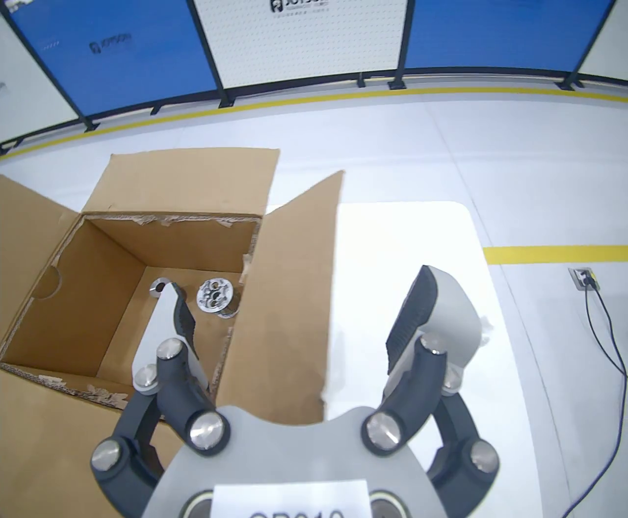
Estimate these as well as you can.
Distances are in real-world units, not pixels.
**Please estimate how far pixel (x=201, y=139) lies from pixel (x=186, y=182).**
1.877m.

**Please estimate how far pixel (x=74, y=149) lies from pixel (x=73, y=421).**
2.892m.

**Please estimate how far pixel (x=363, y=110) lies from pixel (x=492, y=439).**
2.110m.

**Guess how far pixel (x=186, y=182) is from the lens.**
0.330m.

